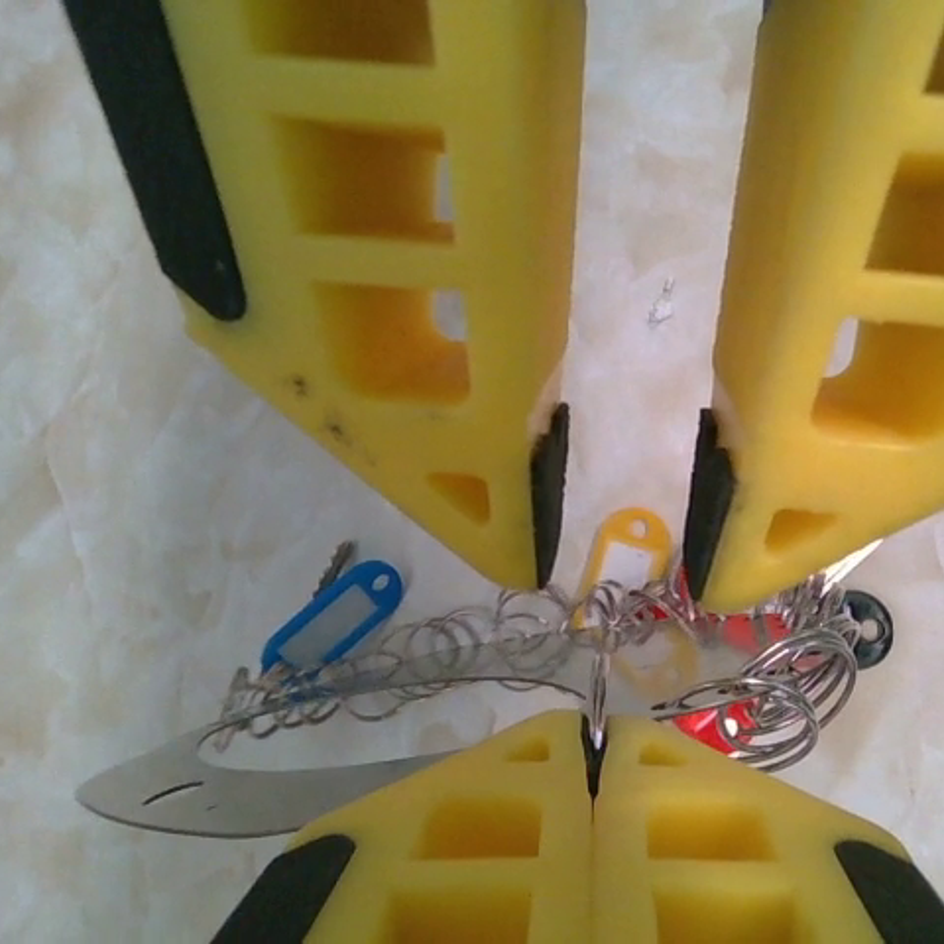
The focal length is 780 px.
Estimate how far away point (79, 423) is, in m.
0.29
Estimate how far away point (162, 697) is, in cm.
26.5
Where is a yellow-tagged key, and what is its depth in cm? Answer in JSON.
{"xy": [622, 561], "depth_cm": 23.5}
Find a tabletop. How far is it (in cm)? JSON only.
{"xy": [111, 494], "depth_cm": 28.0}
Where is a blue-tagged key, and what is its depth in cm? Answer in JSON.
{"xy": [331, 616], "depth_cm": 25.3}
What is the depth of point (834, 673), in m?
0.22
